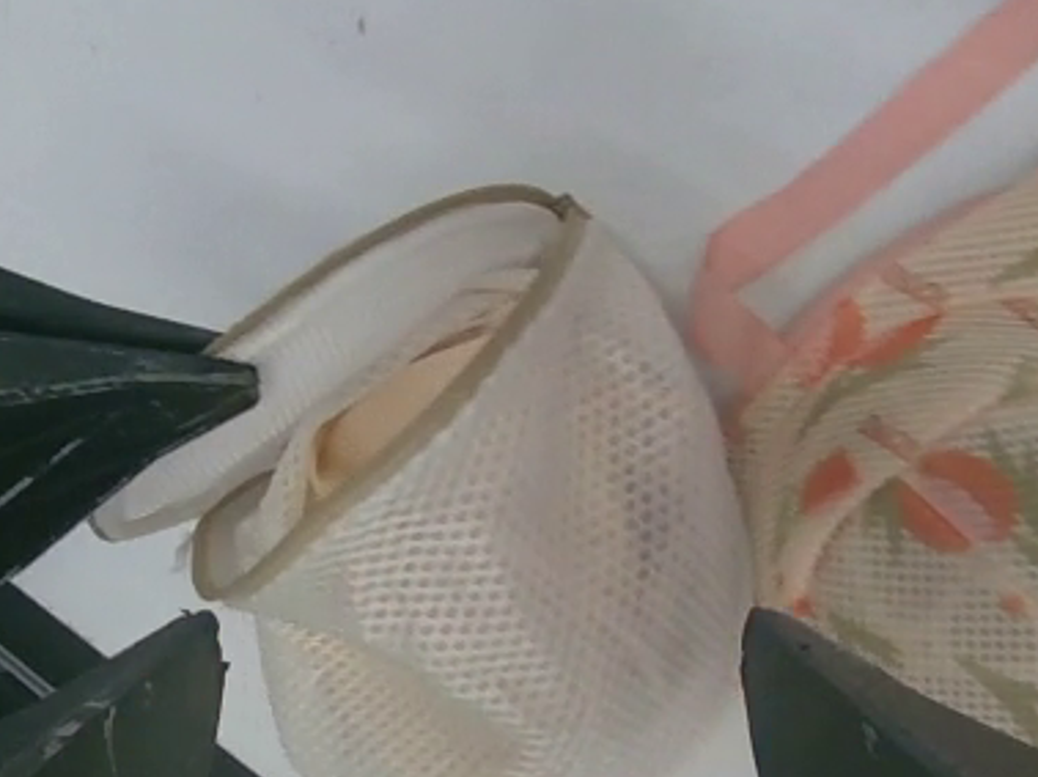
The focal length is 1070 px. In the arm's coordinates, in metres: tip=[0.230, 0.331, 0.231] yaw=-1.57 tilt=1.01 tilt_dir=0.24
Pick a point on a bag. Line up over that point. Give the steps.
Bag: at (470, 517)
Where the gripper would land: (681, 616)
Gap right in the picture ≈ -0.041 m
Gap up in the picture ≈ 0.024 m
Picture right, in the arm's axes = (cos(yaw), sin(yaw)) = (cos(-1.57), sin(-1.57)) = (0.001, -1.000)
Picture up, in the arm's axes = (-sin(yaw), cos(yaw)) = (1.000, 0.001)
Move = gap right · picture right + gap up · picture up = -0.041 · (0.001, -1.000) + 0.024 · (1.000, 0.001) = (0.024, 0.041) m
Goal = tip + move = (0.230, 0.331) + (0.024, 0.041) = (0.254, 0.372) m
Length of the move = √(0.024² + 0.041²) = 0.048 m
Already lined up (within 0.02 m)? 0.048 ≥ 0.02, so no
